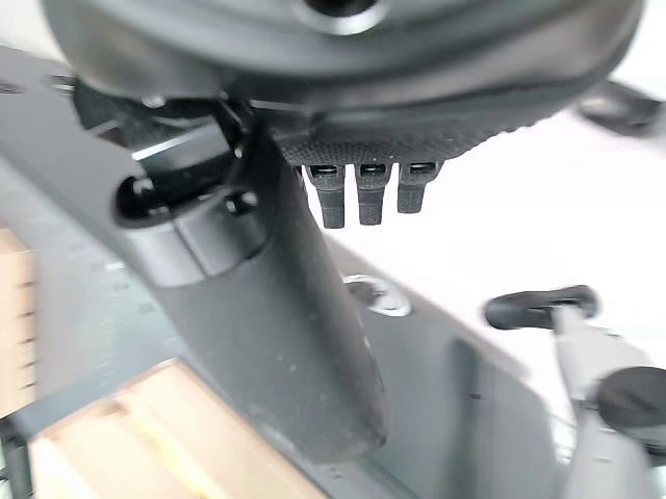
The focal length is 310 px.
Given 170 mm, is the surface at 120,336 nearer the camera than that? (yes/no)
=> no
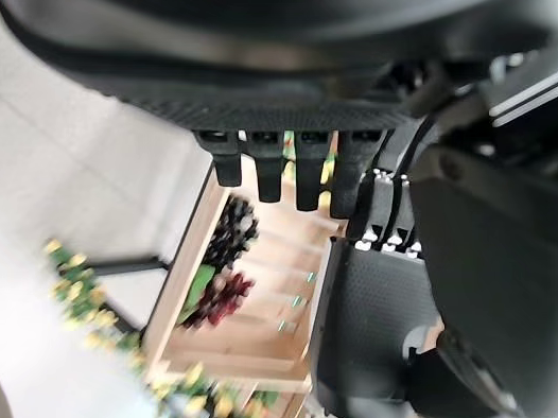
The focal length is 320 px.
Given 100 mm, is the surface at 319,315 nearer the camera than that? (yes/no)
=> no
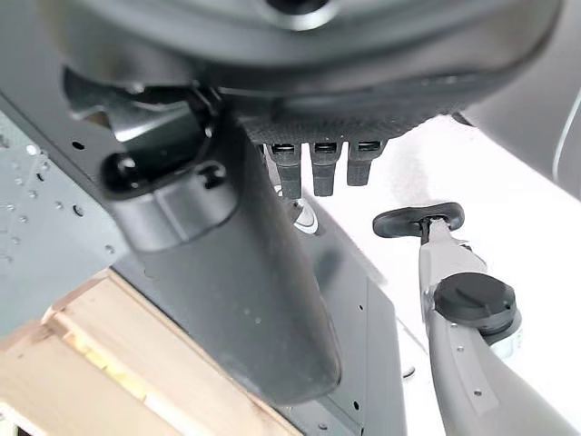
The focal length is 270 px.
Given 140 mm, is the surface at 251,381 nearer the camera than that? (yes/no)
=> yes
